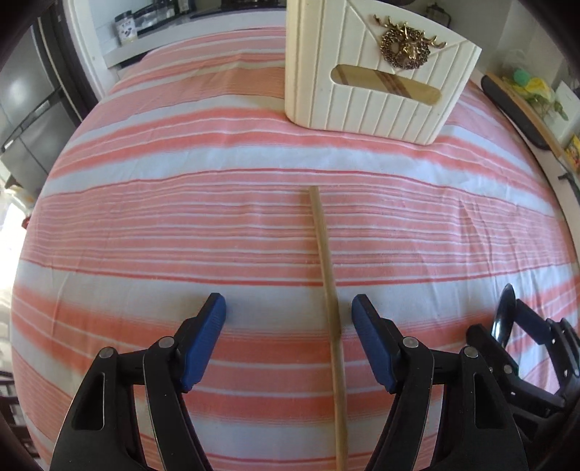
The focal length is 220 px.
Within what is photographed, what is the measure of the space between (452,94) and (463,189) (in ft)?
0.293

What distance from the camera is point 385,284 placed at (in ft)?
0.404

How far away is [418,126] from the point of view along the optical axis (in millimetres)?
159

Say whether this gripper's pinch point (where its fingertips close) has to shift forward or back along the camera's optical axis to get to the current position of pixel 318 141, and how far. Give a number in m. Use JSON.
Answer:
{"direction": "forward", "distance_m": 0.040}

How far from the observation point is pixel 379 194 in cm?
15.0

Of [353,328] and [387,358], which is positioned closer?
[387,358]

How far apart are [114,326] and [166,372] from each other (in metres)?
0.089

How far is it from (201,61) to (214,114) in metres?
0.196

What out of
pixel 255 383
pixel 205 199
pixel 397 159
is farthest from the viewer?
pixel 397 159

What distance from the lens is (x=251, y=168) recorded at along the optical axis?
156 mm

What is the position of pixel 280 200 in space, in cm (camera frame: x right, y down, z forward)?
(-0.5, -2.6, 14.5)

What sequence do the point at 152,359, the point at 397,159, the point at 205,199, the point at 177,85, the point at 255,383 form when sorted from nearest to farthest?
the point at 152,359, the point at 255,383, the point at 205,199, the point at 397,159, the point at 177,85

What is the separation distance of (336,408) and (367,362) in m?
0.032

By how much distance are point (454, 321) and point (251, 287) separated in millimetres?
136

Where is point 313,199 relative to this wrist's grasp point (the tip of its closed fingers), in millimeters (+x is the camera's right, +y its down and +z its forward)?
(17, -61, 15)

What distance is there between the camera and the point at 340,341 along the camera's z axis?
0.360 ft

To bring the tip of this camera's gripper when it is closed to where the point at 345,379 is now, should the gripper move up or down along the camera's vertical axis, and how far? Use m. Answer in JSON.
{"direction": "down", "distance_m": 0.040}

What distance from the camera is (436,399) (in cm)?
9.1

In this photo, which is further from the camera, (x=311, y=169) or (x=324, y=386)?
(x=311, y=169)

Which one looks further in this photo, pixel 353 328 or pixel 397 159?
pixel 397 159

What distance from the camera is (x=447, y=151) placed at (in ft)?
0.588

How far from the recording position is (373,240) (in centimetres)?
13.5

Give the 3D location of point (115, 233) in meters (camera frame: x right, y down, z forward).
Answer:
(-0.129, -0.005, 0.132)

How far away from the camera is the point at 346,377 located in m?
0.101

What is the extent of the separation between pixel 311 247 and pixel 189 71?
31.9 cm

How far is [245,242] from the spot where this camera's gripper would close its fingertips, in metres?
0.042

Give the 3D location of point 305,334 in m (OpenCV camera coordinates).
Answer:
(0.009, 0.050, 0.112)
